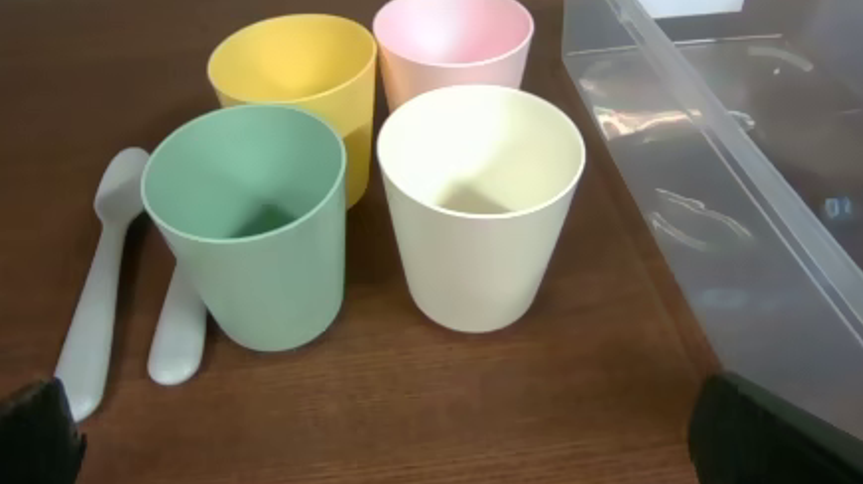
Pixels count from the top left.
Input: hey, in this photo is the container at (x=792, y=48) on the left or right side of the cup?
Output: right
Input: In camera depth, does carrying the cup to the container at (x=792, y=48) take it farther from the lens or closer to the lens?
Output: farther
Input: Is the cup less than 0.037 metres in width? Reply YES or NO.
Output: NO
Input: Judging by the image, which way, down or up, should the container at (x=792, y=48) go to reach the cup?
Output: down
